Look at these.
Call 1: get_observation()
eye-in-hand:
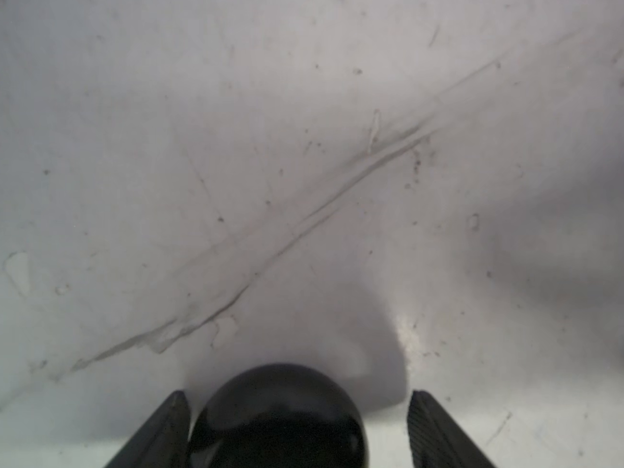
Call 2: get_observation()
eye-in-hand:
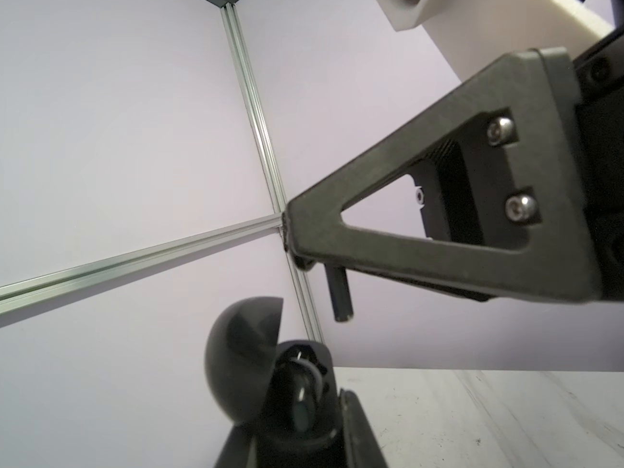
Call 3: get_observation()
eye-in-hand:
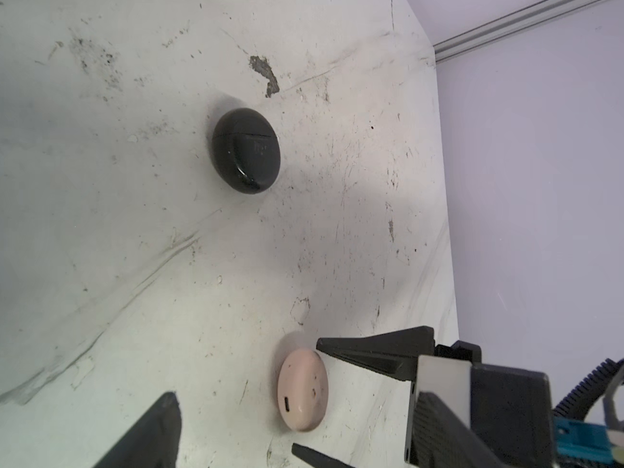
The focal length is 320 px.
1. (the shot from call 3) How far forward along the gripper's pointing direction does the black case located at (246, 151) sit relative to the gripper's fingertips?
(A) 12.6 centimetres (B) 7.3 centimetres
(A)
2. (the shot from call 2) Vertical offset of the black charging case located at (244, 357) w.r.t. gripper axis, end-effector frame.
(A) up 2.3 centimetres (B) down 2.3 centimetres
(A)
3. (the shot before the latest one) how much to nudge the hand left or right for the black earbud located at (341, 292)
Right 1.1 centimetres
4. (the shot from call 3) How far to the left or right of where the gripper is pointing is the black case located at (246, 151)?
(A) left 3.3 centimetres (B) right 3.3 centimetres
(A)
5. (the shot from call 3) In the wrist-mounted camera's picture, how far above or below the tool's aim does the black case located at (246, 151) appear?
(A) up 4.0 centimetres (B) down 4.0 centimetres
(A)
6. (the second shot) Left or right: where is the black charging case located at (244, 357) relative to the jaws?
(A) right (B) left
(B)
